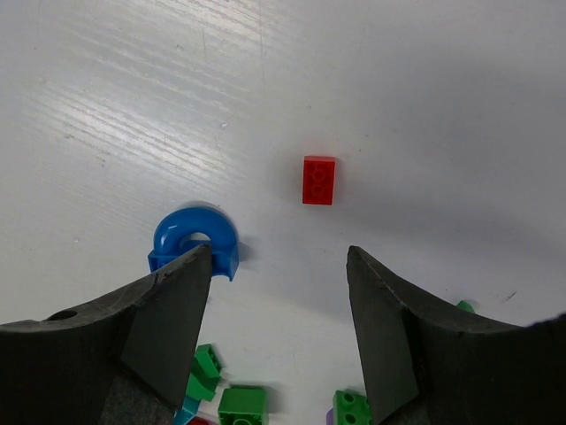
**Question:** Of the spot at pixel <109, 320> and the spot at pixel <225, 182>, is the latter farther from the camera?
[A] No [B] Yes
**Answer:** B

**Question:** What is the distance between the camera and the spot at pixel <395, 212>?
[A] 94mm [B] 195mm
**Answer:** B

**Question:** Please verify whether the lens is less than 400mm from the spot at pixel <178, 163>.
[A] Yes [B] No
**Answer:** A

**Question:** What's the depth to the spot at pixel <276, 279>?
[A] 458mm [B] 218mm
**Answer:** B

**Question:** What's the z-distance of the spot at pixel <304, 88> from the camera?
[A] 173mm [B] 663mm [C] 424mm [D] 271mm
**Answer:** A

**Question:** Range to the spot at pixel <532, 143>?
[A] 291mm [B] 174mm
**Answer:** B

